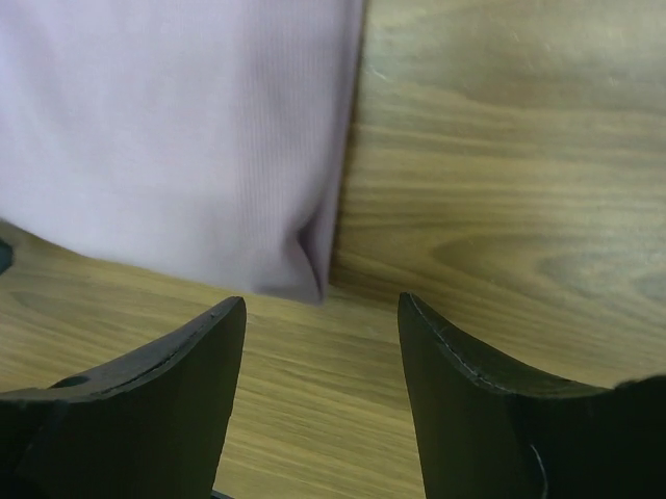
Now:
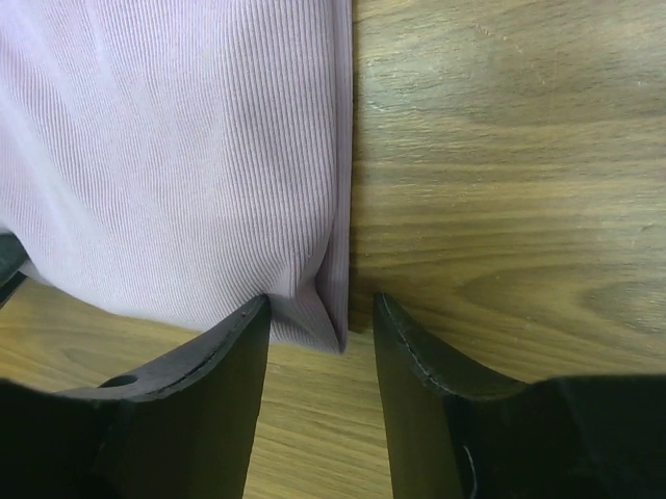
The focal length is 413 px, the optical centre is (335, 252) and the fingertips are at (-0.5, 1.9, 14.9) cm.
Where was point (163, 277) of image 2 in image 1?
[147, 223]
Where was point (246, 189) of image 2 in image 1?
[246, 140]
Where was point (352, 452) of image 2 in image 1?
[316, 398]
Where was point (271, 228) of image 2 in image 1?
[266, 182]
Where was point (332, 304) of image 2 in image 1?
[317, 262]
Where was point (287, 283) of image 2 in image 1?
[275, 239]
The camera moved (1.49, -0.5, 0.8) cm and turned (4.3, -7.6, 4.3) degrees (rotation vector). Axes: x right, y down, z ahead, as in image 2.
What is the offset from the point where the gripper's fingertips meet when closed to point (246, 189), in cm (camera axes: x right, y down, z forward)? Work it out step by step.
Same point in image 1: (246, 140)
Lens distortion: small
With the camera's turn undone = (246, 140) rotated by (-4.3, 7.6, -4.3) degrees = (296, 179)
Parallax in x = 296 − 246 = 50 px
Pixels from centre = 296 − 335 = -39 px
Depth = (focal length × move right − pixels from centre × move ahead) ÷ parallax = (413 × 1.49 − (-39) × 0.8) ÷ 50 = (615.37 − (-31.2)) ÷ 50 = 646.57 ÷ 50 = 12.9 cm
Right of the camera = (x − centre x) × depth ÷ focal length = (246 − 335) × 12.9 ÷ 413 = -2.8 cm
Down from the camera = (y − centre y) × depth ÷ focal length = (189 − 252) × 12.9 ÷ 413 = -2.0 cm
Offset = (right, down, depth) − fingertips = (-2.8, -2.0, 12.9) − (-0.5, 1.9, 14.9) = (-2.3, -3.9, -2.0) cm
Would the fingertips close on that exact spot? no
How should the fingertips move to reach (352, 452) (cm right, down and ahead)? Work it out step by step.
Same point in image 1: (316, 398)
Lens distortion: small
With the camera's turn undone = (316, 398) rotated by (-4.3, 7.6, -4.3) degrees = (384, 434)
Parallax in x = 384 − 352 = 32 px
Pixels from centre = 384 − 335 = 49 px
Depth = (focal length × move right − pixels from centre × move ahead) ÷ parallax = (413 × 1.49 − 49 × 0.8) ÷ 32 = (615.37 − 39.2) ÷ 32 = 576.17 ÷ 32 = 18.0 cm
Right of the camera = (x − centre x) × depth ÷ focal length = (352 − 335) × 18.0 ÷ 413 = 0.7 cm
Down from the camera = (y − centre y) × depth ÷ focal length = (452 − 252) × 18.0 ÷ 413 = 8.7 cm
Offset = (right, down, depth) − fingertips = (0.7, 8.7, 18.0) − (-0.5, 1.9, 14.9) = (1.2, 6.8, 3.1) cm
Would the fingertips close on that exact spot? no
